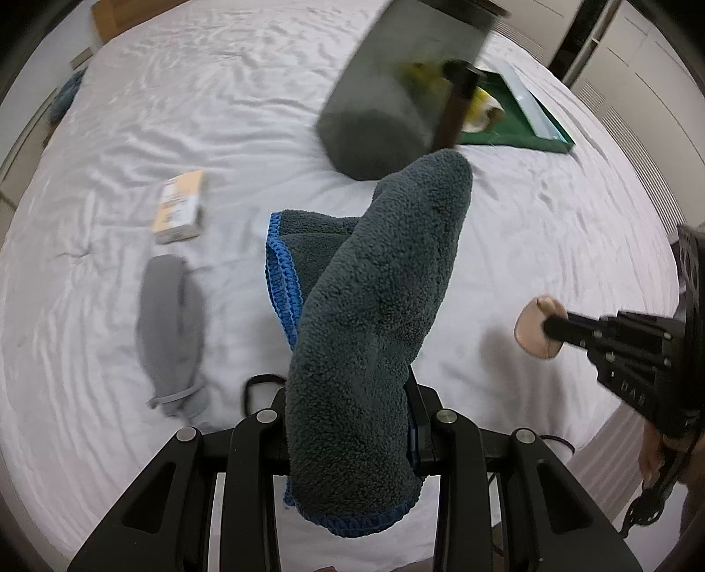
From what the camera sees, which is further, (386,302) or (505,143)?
(505,143)

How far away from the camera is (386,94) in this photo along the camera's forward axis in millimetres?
216

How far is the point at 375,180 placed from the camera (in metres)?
0.279

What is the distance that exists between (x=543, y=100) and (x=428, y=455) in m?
0.718

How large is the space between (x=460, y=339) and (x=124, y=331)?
1.135 ft

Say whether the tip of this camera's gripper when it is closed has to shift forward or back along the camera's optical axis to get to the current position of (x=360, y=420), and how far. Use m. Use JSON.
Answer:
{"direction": "back", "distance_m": 0.063}

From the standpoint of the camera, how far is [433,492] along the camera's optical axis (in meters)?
0.201

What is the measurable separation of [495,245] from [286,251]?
232 mm

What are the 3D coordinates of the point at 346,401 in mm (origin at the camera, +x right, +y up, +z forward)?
(-2, -27, 67)

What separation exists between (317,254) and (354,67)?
244 millimetres

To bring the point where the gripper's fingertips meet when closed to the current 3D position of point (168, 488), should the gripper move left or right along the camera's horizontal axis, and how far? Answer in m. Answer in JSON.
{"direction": "left", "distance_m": 0.052}

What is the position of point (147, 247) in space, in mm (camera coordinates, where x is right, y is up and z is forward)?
(-240, 57, 246)

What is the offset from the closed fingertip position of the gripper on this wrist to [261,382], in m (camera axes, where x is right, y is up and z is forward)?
(-0.078, -0.038, 0.083)

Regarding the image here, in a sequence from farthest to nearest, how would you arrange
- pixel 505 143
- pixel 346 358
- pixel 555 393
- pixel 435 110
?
pixel 505 143 > pixel 555 393 > pixel 435 110 > pixel 346 358

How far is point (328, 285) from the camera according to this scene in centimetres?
7.4

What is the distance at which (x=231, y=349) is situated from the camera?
0.726 ft

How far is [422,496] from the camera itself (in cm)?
20.1

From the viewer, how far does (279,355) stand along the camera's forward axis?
22.3cm

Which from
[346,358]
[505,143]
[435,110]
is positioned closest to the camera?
[346,358]

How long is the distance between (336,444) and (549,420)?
296 mm

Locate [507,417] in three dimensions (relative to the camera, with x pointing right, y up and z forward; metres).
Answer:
(0.152, -0.120, 0.220)

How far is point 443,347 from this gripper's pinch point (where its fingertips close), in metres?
0.129

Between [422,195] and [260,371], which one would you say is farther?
[260,371]

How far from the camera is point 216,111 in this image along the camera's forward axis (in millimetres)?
299

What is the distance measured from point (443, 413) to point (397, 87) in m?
0.270

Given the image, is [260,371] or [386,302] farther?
[260,371]

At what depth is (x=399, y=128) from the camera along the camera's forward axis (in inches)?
9.62
